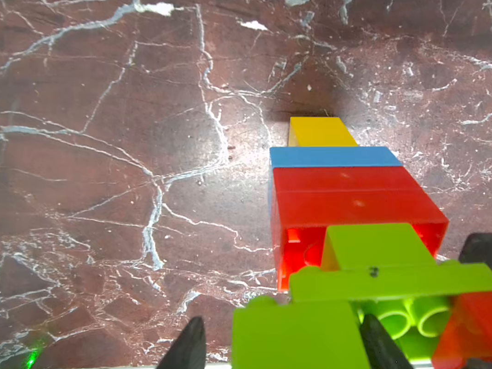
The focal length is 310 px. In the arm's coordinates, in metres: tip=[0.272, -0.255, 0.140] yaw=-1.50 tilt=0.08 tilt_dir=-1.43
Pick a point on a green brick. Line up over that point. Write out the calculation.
Green brick: at (299, 351)
Where the gripper would land: (281, 328)
Gap right in the picture ≈ 0.003 m
Gap up in the picture ≈ 0.013 m, ignoring height (the point only appears below the landing spot because of the viewpoint)
Picture right, in the arm's axes = (cos(yaw), sin(yaw)) = (cos(-1.50), sin(-1.50)) = (0.071, -0.997)
Picture up, in the arm's axes = (-sin(yaw), cos(yaw)) = (0.997, 0.071)
Move = gap right × picture right + gap up × picture up = 0.003 × (0.071, -0.997) + 0.013 × (0.997, 0.071) = (0.013, -0.002) m
Target = tip + move = (0.272, -0.255) + (0.013, -0.002) = (0.285, -0.257) m
Length of the move = √(0.013² + (-0.002)²) = 0.013 m
Lined up to begin with (within 0.02 m)? 0.013 < 0.02, so yes
